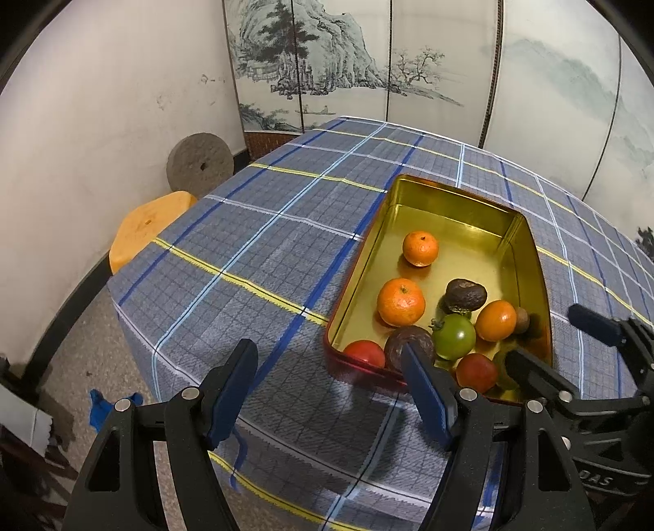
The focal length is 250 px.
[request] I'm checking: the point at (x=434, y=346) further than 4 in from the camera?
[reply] Yes.
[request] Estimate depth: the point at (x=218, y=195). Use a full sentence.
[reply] The image puts the point at (x=218, y=195) at a depth of 13.9 in.
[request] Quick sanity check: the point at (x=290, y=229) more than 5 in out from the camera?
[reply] Yes.
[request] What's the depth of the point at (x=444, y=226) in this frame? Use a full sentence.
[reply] The point at (x=444, y=226) is at a depth of 11.3 in.
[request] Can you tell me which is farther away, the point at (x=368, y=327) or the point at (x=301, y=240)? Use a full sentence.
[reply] Comparing the point at (x=301, y=240) and the point at (x=368, y=327), the more distant object is the point at (x=301, y=240).
